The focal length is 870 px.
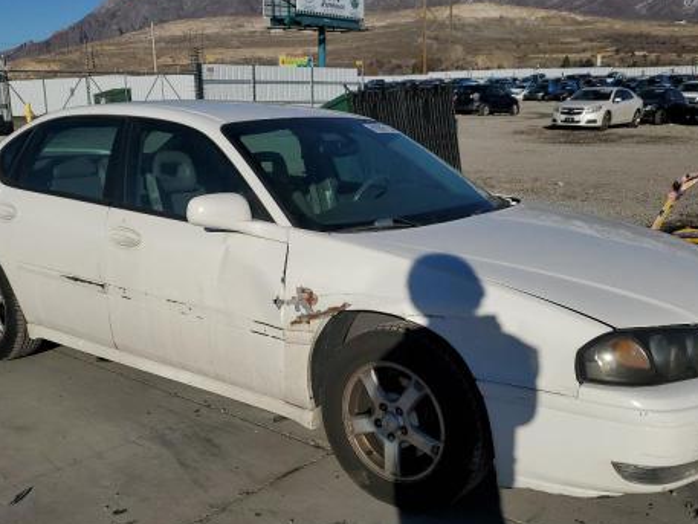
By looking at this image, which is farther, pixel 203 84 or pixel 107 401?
pixel 203 84

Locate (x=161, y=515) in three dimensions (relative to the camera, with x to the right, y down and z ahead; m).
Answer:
(-0.73, 0.99, 3.36)

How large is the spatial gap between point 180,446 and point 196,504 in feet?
1.85

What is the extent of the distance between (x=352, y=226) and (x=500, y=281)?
2.61 ft

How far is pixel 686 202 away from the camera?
11.8 m

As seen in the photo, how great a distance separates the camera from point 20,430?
4167 millimetres

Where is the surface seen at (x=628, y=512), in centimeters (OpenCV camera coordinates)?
(111, 99, 340)

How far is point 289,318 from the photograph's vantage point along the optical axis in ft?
11.5

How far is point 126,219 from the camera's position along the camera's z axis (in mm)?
4111

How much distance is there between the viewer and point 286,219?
3606 mm

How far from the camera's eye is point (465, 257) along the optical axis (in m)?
3.30

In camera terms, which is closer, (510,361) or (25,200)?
(510,361)

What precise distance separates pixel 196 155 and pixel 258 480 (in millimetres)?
1504

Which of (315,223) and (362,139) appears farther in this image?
(362,139)

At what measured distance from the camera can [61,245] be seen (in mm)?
4393

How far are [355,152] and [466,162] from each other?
1414 cm

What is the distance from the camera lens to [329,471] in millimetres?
3734

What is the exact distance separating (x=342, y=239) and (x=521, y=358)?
916 mm

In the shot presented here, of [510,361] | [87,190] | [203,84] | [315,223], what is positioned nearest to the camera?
[510,361]

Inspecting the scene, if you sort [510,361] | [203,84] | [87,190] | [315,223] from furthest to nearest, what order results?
[203,84]
[87,190]
[315,223]
[510,361]

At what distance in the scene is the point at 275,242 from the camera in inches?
141

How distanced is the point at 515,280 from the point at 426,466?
0.81m

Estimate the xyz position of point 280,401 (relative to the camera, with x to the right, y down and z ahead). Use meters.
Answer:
(-0.29, 0.59, 3.66)
